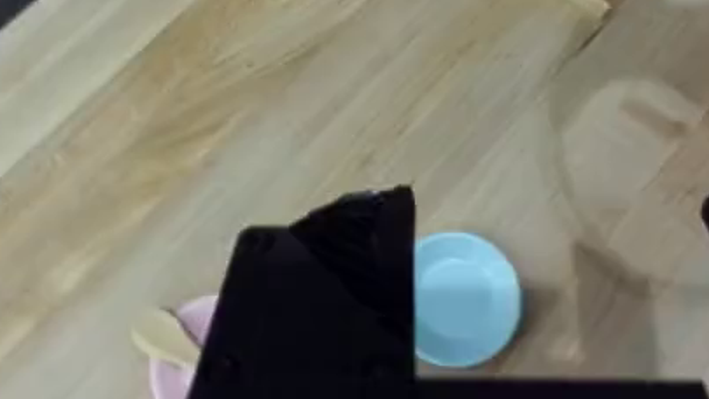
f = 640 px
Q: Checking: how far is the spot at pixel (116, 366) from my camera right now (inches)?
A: About 15.9 inches
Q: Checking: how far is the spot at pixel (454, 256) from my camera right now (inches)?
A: About 15.3 inches
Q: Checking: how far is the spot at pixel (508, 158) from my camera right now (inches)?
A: About 16.0 inches
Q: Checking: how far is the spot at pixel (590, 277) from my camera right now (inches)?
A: About 15.0 inches
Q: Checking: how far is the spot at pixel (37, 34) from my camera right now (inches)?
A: About 18.3 inches
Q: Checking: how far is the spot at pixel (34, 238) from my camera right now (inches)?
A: About 16.9 inches
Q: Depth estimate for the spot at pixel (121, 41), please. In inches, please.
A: About 18.0 inches
